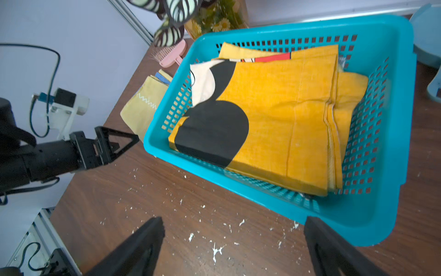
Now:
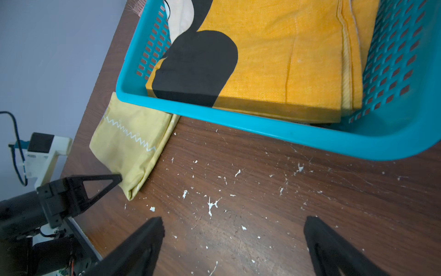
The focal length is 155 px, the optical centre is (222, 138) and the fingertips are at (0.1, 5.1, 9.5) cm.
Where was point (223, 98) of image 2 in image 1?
[236, 162]
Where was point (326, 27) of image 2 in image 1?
[316, 123]
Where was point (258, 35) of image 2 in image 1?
[265, 112]
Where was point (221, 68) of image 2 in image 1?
[235, 136]
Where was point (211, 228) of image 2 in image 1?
[215, 274]
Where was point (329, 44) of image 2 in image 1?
[319, 137]
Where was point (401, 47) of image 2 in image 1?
[366, 155]
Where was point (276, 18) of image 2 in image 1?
[279, 103]
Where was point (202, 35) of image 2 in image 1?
[220, 103]
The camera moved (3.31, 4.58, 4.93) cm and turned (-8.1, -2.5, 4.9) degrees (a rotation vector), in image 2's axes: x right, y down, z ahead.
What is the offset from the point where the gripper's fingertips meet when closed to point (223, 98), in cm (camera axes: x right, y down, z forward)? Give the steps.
In image 1: (236, 162)
Lens distortion: small, but non-square pixels can throw off triangulation
Estimated depth ≈ 19.7 cm
Right of the camera ≈ 0.2 cm
Down from the camera ≈ -4.8 cm
Offset = (right, down, depth) − fingertips = (0.2, -4.8, 19.7) − (0.1, 5.1, 9.5) = (0.1, -9.9, 10.2) cm
If I closed now, would that point be between the fingertips? no
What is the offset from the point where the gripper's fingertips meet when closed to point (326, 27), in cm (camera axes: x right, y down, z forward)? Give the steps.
In image 1: (316, 123)
Lens distortion: small, but non-square pixels can throw off triangulation
Estimated depth ≈ 16.3 cm
Right of the camera ≈ 11.0 cm
Down from the camera ≈ -11.0 cm
Offset = (right, down, depth) − fingertips = (11.0, -11.0, 16.3) − (0.1, 5.1, 9.5) = (10.9, -16.1, 6.8) cm
If I closed now, would that point be between the fingertips? no
